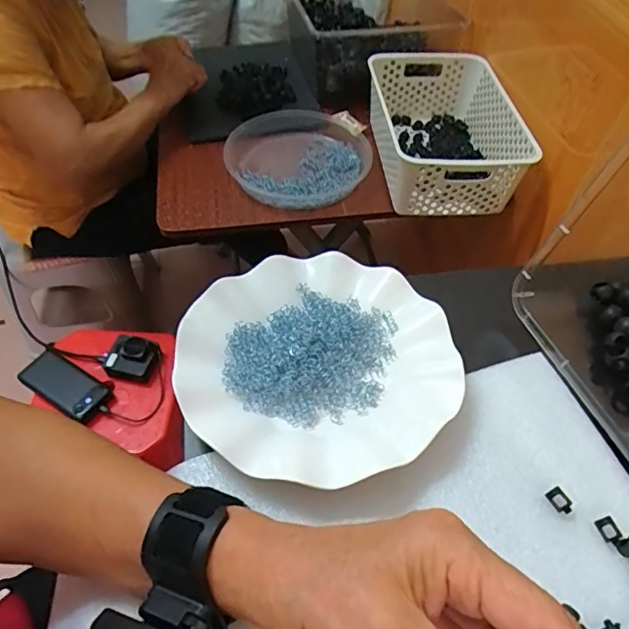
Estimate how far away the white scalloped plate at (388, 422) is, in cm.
33.5
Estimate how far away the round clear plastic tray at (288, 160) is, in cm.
81.6
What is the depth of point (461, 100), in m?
0.765
